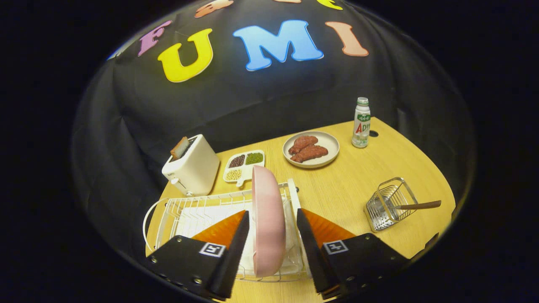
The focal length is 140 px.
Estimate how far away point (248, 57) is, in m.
0.437
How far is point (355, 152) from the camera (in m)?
0.422
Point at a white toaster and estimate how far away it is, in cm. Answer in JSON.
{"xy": [190, 171], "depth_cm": 36.0}
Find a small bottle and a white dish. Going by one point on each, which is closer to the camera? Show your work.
Small bottle: at (362, 117), depth ~ 35.0 cm
White dish: at (328, 141), depth ~ 50.0 cm
Compare the depths: 35.0 < 50.0
Closer: small bottle
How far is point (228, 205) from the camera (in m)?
0.358
